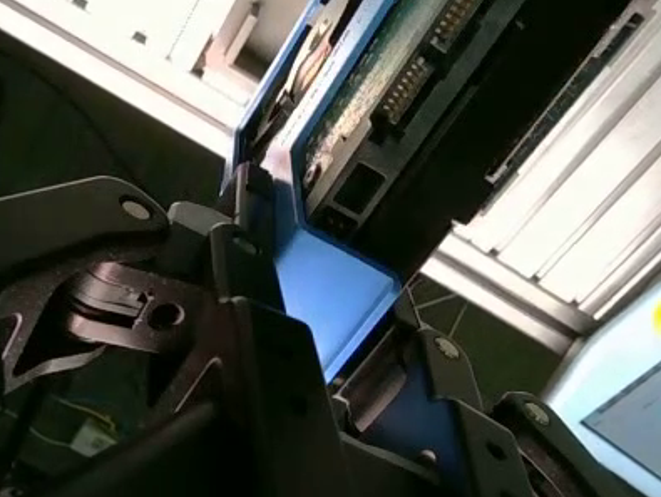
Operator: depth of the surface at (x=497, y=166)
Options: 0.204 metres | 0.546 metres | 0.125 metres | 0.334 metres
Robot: 0.125 metres
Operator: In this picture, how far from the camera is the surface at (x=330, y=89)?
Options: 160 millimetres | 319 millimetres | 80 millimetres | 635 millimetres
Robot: 160 millimetres
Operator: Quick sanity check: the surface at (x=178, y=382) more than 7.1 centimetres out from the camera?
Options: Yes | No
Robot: Yes
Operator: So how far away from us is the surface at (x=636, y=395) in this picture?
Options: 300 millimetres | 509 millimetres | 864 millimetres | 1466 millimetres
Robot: 509 millimetres
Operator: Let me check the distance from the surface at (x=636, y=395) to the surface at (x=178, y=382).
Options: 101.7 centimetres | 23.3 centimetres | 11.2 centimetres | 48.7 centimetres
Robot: 48.7 centimetres
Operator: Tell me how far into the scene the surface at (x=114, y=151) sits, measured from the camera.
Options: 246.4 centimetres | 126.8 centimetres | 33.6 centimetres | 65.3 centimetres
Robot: 126.8 centimetres
